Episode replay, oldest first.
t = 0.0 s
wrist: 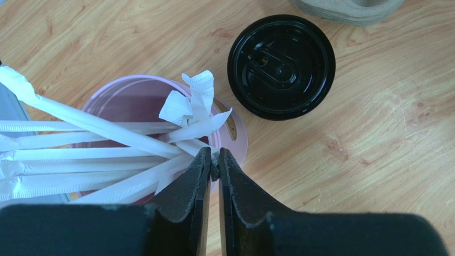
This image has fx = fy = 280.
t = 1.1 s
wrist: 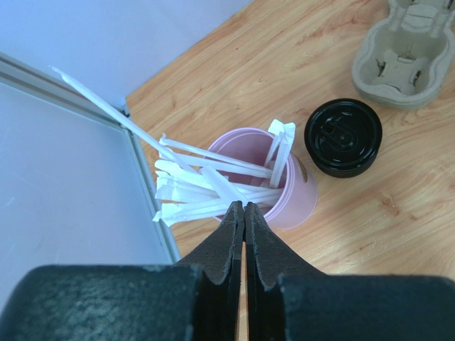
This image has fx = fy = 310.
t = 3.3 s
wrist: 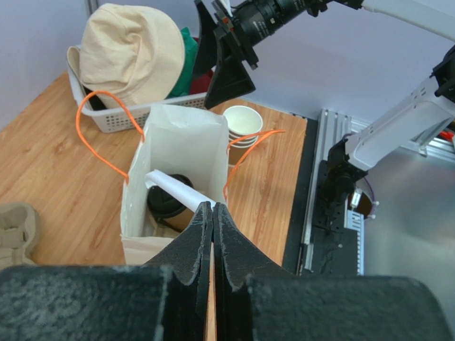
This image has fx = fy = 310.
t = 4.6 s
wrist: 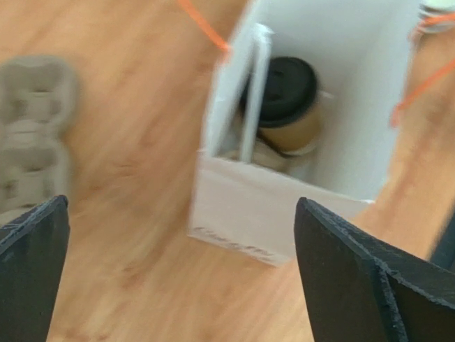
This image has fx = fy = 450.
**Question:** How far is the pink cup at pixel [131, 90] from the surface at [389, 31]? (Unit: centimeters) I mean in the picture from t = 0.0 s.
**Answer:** about 26.4 centimetres

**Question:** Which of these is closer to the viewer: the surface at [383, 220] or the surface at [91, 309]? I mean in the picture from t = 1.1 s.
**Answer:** the surface at [91, 309]

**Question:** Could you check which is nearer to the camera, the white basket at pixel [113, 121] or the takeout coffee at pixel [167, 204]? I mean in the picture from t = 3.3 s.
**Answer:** the takeout coffee

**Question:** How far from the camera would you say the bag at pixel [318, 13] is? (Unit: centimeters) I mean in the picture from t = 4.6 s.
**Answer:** about 43.4 centimetres

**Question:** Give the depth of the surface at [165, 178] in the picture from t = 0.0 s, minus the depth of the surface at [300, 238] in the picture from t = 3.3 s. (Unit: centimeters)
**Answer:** -46.6 centimetres

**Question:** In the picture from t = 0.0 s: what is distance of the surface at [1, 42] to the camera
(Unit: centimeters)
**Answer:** about 39.3 centimetres

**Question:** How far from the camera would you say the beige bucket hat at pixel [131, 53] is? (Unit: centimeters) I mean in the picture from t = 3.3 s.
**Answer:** about 65.1 centimetres

